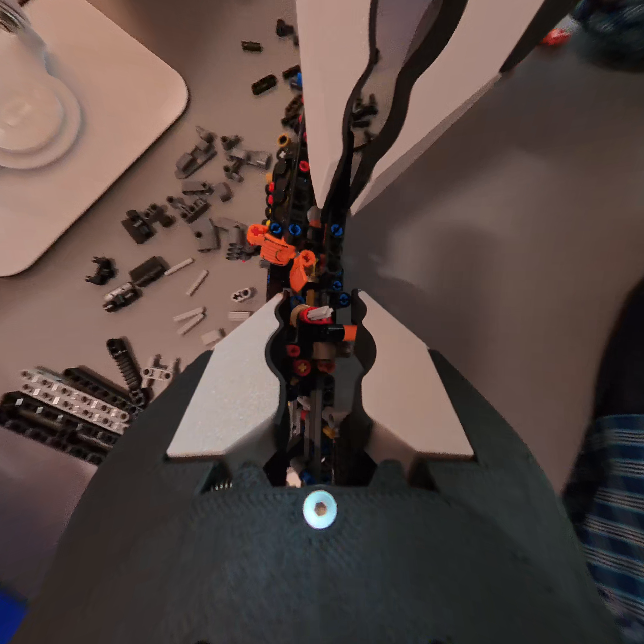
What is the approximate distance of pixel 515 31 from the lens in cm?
7.3

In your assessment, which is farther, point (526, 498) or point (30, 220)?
point (30, 220)

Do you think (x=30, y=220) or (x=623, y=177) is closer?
(x=30, y=220)

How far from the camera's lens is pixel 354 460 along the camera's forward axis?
0.366 feet

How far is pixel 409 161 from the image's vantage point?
102 mm

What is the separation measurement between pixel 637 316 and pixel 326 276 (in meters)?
0.268

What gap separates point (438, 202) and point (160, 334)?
0.256 m

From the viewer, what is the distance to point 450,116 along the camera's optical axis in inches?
3.46

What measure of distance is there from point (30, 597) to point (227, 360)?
27.3 cm

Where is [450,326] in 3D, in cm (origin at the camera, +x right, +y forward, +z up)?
(10.6, 22.2, -0.4)

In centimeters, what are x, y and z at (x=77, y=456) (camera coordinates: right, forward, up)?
(-17.6, 19.4, -9.7)

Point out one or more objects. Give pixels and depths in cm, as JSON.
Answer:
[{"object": "long black lego assembly", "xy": [275, 249], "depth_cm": 12.7}]

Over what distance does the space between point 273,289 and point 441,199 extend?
18.0 cm

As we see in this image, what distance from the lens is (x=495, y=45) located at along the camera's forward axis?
7.5 centimetres

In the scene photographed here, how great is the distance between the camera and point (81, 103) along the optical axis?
0.751 feet

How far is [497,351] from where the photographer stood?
0.726 ft

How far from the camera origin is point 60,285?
0.216 meters

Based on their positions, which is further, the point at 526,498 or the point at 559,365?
the point at 559,365
